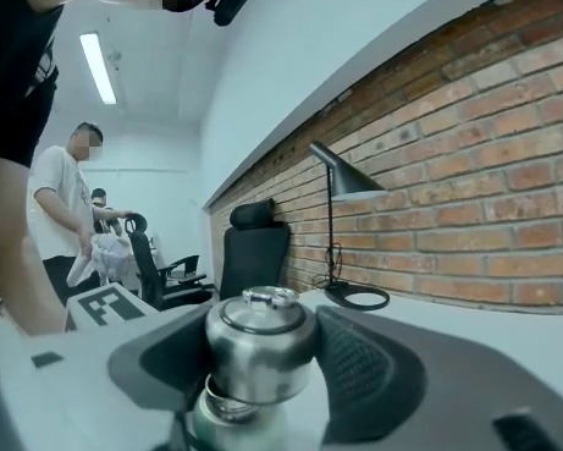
Which is nearer in depth, the point at <243, 243> or the point at <296, 274>?
(A) the point at <243, 243>
(B) the point at <296, 274>
Answer: B
Which is nearer to us in this shot, the point at <126, 92> or the point at <406, 219>?
(A) the point at <126, 92>
(B) the point at <406, 219>
Answer: B
Please tell me the depth of the point at <244, 358> as seen from the camera.
(A) 13.6 cm
(B) 8.2 cm
(C) 22.5 cm
(D) 37.3 cm
Answer: B
